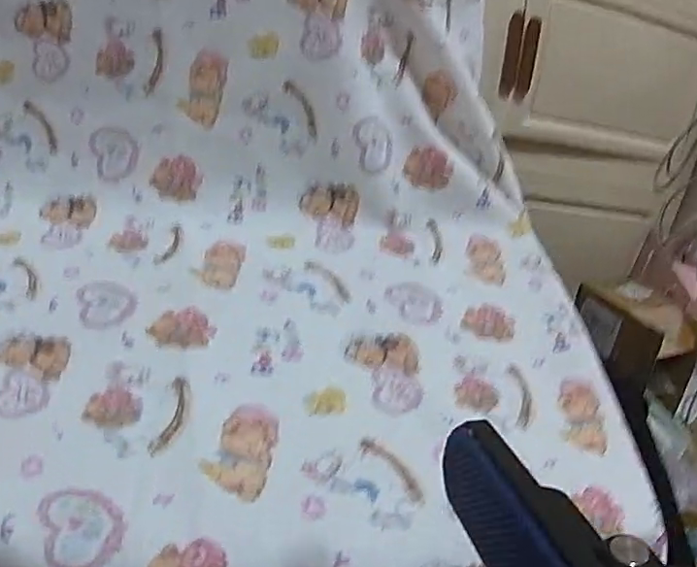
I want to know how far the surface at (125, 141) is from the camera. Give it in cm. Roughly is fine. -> Roughly 35 centimetres.
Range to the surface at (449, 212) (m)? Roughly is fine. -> Estimated at 0.39 metres.
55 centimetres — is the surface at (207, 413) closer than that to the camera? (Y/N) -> Y
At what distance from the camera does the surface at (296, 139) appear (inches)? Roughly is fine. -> 14 inches, roughly.
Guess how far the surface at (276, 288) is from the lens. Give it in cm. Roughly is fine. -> Around 32 centimetres.
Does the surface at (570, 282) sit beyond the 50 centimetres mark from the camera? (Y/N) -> Y
